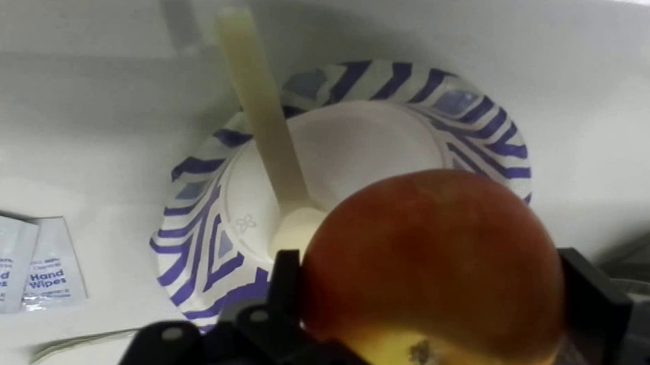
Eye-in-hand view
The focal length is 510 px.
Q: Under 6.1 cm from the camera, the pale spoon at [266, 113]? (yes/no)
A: No.
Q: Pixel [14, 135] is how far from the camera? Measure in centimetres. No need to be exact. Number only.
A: 18
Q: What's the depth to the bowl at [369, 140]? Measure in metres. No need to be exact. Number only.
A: 0.21
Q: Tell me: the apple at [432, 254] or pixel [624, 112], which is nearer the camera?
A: apple at [432, 254]
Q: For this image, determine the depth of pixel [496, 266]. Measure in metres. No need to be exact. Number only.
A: 0.12
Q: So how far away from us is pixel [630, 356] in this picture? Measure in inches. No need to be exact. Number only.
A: 4
